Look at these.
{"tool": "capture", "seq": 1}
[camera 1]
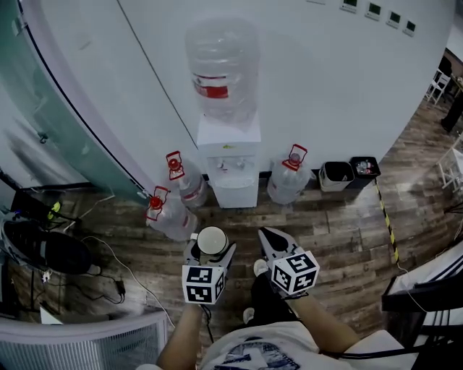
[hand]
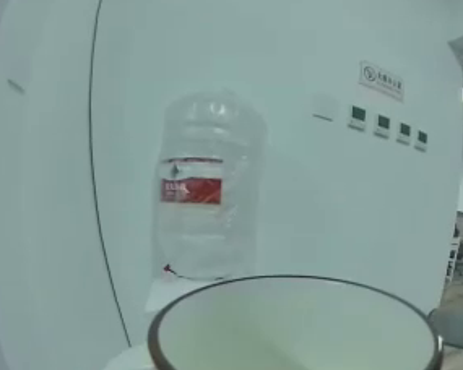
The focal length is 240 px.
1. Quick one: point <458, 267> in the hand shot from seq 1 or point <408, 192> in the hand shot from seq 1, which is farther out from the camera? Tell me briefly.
Point <458, 267> in the hand shot from seq 1, by depth.
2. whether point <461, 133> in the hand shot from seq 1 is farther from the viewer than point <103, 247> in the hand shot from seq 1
yes
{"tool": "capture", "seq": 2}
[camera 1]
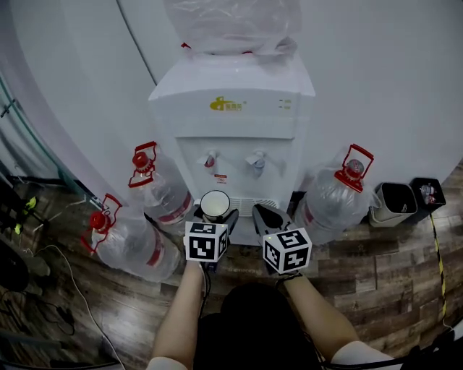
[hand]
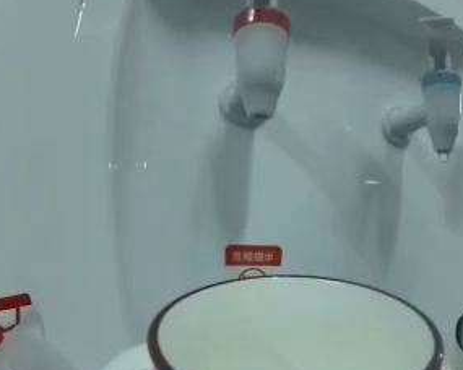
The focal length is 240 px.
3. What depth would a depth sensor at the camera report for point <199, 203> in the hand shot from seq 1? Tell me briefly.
Approximately 54.9 centimetres.
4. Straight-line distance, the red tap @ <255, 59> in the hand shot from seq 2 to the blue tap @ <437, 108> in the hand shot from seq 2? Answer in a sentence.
My estimate is 10.1 centimetres.
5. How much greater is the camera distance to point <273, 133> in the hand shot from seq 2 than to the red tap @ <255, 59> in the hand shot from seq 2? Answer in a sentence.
Depth difference is 4.5 centimetres.
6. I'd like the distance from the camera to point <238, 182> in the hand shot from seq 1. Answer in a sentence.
Its depth is about 57.3 centimetres.
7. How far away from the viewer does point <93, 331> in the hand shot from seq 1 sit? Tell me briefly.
67.2 centimetres or so.
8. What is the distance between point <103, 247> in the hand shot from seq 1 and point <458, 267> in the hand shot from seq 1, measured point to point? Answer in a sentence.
That's roughly 527.0 centimetres.
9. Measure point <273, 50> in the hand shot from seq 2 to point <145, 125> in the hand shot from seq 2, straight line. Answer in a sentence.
They're about 7.3 centimetres apart.
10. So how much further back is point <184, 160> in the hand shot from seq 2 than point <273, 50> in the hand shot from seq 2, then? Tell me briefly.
4.1 centimetres more distance.
